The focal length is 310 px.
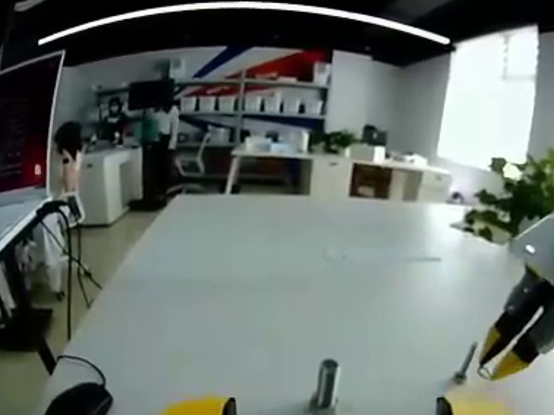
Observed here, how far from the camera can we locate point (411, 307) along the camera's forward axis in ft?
1.528

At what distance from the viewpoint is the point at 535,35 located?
211.7cm

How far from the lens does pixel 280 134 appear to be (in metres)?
5.453

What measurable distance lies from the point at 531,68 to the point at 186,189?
4.651 m

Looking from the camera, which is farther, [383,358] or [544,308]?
[383,358]

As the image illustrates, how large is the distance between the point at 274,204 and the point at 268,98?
4656mm

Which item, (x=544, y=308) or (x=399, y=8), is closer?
(x=544, y=308)

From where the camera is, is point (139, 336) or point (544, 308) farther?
point (139, 336)

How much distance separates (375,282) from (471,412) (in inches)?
19.84

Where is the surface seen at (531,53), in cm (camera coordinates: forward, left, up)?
(223.1, -259.0, 188.8)

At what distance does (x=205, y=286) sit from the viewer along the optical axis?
523mm

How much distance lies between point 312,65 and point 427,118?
2314 millimetres

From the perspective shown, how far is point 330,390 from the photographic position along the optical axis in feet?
0.838

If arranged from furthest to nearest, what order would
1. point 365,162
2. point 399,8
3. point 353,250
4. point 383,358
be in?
1. point 399,8
2. point 365,162
3. point 353,250
4. point 383,358

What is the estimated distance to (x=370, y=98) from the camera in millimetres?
5464

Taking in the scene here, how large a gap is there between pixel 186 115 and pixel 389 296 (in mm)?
5482

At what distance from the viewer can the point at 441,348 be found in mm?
357

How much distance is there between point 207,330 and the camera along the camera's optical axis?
40.2 centimetres

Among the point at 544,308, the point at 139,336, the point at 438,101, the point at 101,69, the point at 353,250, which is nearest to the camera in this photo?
the point at 544,308

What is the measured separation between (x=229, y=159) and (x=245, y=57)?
206.5cm

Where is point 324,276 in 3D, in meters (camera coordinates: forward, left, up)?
(0.569, -0.089, -0.129)

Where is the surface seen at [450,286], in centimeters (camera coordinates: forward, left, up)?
(53.8, -34.8, -15.2)

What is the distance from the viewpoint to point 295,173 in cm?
465.3
